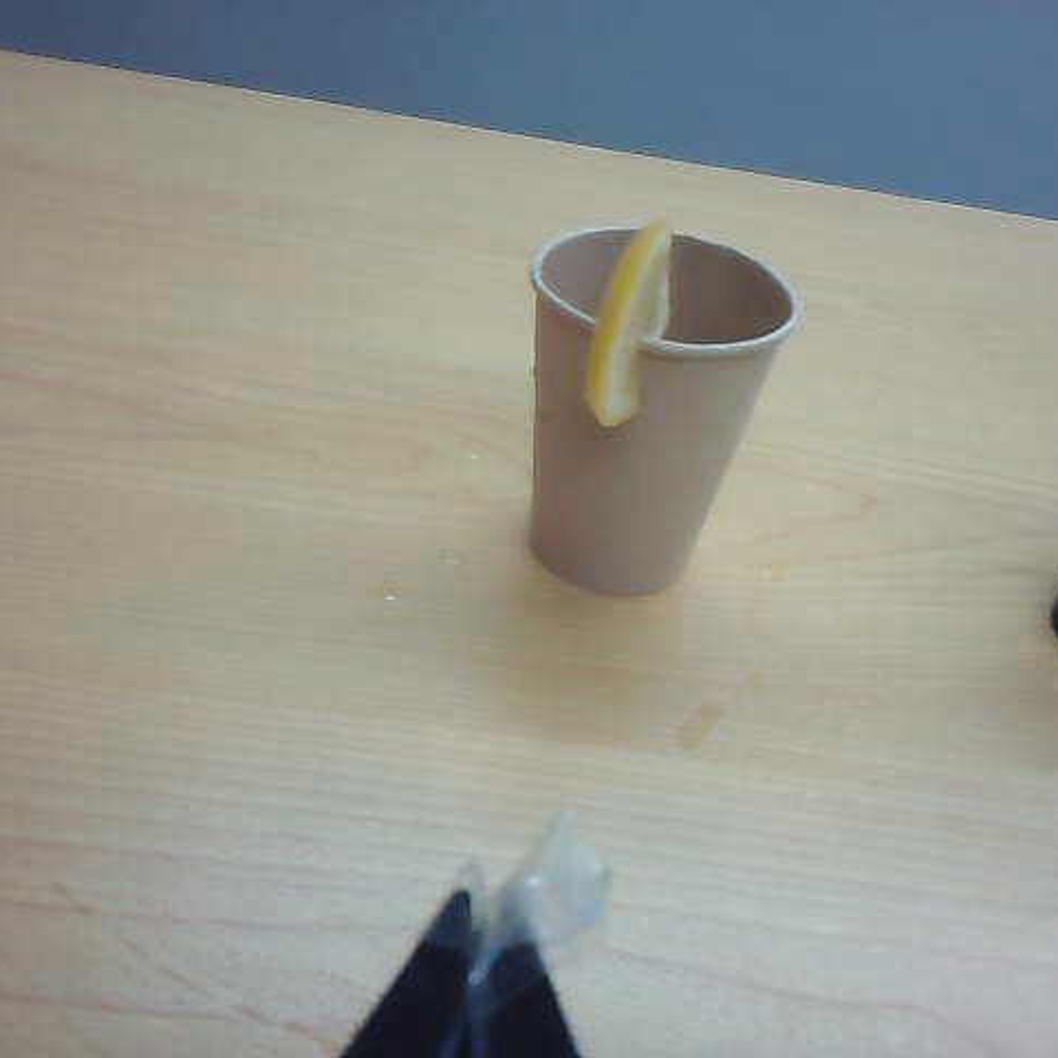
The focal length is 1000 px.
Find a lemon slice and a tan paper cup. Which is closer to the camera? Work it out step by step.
Lemon slice: pixel (635, 296), depth ≈ 22.1 cm
Tan paper cup: pixel (620, 497), depth ≈ 28.0 cm
Compare the depths: 22.1 < 28.0
Answer: lemon slice
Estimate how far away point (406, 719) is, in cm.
25.8
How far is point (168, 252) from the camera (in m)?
0.45
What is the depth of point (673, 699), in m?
0.28
